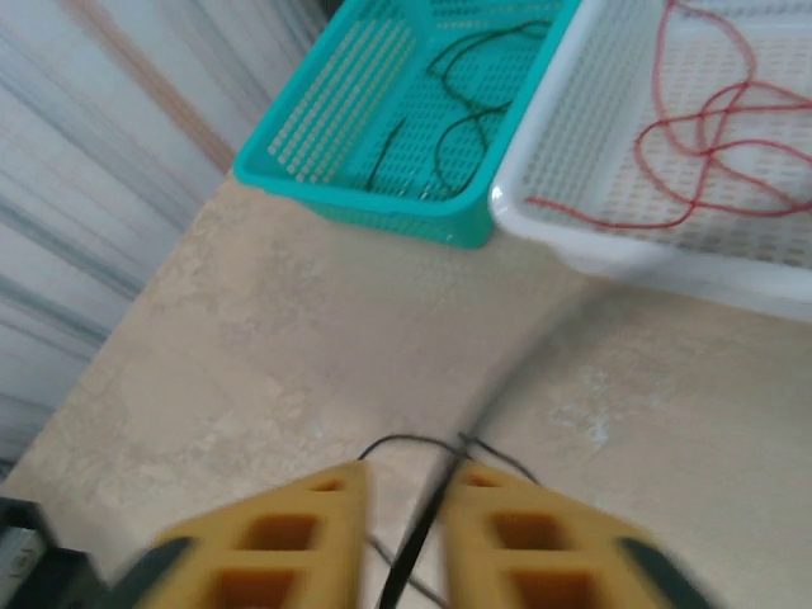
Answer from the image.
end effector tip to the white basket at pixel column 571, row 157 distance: 355 mm
